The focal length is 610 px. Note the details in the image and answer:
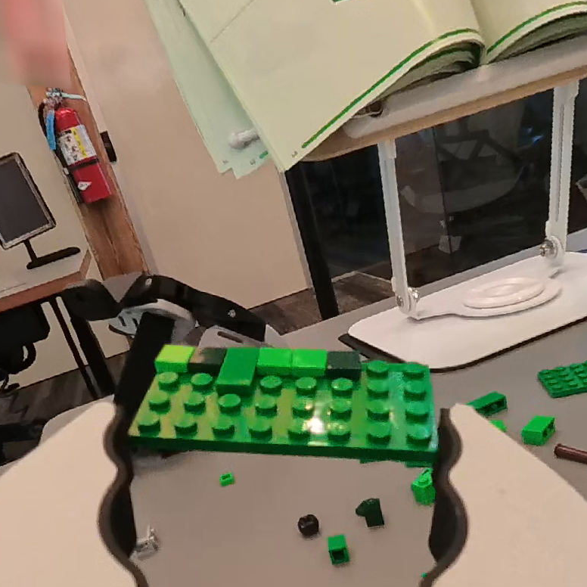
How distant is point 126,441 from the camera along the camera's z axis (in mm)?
116

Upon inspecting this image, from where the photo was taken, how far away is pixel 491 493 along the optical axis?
0.310 ft

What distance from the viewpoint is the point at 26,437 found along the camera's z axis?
2.43 meters

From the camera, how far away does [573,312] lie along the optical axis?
0.45m

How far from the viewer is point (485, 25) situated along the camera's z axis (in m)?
0.44

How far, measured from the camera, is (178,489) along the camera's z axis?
0.34 m

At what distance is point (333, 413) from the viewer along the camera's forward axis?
0.13m
